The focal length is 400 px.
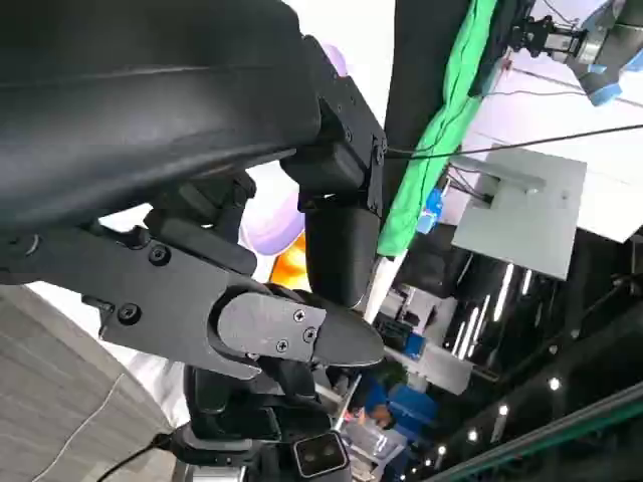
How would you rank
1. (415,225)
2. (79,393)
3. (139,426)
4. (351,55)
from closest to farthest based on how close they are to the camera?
(351,55) → (415,225) → (79,393) → (139,426)

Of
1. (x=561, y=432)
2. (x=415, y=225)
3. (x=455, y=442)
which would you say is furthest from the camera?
(x=455, y=442)

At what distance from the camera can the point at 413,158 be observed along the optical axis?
28.56 inches

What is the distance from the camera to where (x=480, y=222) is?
1156mm

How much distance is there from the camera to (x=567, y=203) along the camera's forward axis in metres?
1.185

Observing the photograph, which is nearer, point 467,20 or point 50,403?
point 467,20

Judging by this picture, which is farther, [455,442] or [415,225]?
[455,442]

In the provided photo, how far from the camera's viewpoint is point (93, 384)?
126.3 centimetres

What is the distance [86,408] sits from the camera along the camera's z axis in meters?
1.276

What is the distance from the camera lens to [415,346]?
458.8 centimetres

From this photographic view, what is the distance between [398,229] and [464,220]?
404 mm

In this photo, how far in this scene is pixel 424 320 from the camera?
4.916 m

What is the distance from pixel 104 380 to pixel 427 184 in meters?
1.211

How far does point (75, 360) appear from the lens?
3.799ft

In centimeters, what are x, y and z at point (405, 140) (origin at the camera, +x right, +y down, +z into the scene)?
(14.2, -18.6, 71.5)

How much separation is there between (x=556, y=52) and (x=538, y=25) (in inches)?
3.09

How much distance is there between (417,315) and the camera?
190.66 inches

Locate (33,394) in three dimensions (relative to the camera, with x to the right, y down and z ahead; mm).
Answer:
(-792, 412, 1057)

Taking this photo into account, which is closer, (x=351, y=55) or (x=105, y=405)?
(x=351, y=55)

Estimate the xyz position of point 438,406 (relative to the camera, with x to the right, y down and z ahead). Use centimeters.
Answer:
(134.6, 198.1, 474.6)

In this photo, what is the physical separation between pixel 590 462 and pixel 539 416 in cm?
93.6

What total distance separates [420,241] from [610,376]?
223.7 centimetres

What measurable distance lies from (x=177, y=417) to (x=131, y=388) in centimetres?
127.9
